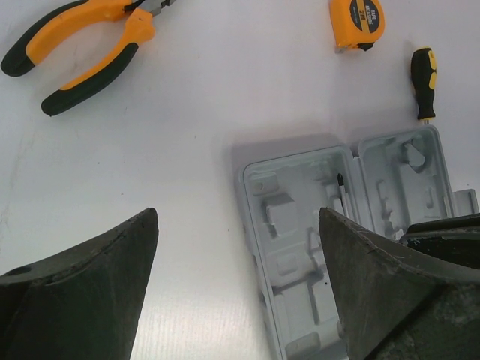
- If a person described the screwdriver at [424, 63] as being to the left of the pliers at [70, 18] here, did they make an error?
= yes
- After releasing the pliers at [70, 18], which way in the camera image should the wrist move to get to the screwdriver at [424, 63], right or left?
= right
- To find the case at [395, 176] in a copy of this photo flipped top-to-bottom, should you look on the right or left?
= right
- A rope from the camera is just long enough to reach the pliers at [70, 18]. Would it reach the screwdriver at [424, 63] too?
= no
